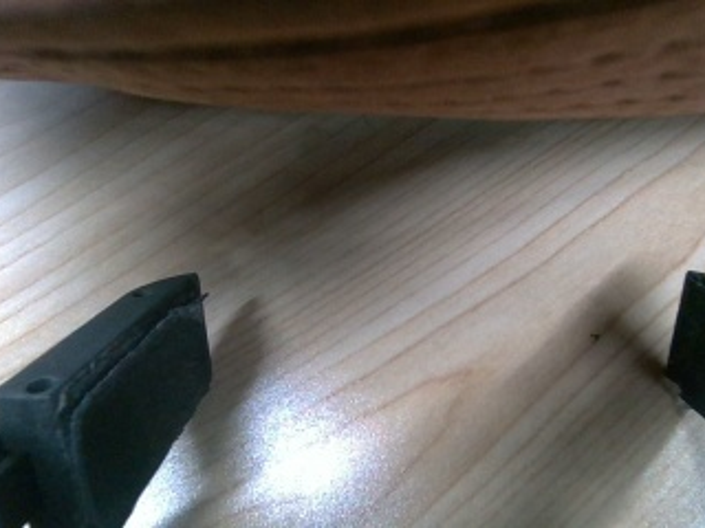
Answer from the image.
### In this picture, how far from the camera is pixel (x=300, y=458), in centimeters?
9.2 centimeters

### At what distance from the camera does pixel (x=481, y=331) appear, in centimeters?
10.0 centimeters

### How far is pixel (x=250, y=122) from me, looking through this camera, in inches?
5.0 inches

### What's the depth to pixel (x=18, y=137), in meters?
0.129 meters

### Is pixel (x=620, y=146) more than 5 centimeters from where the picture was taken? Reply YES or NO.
YES

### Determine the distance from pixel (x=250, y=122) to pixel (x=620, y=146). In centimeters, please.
9.6 centimeters

